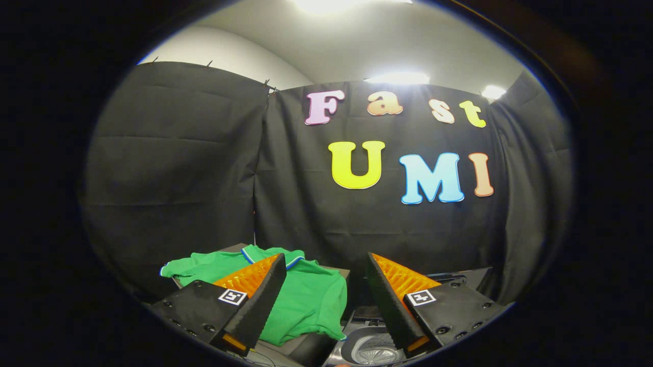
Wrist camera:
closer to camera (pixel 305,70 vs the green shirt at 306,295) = The green shirt at 306,295.
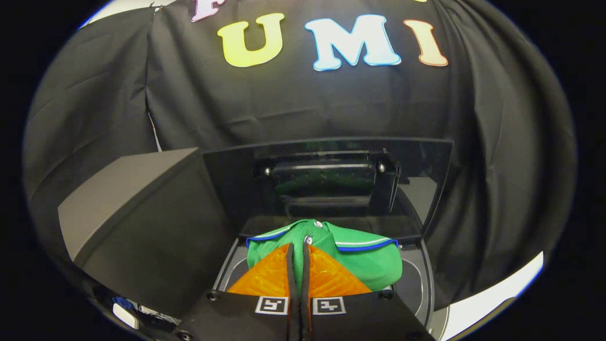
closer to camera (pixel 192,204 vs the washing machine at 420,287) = The washing machine at 420,287.
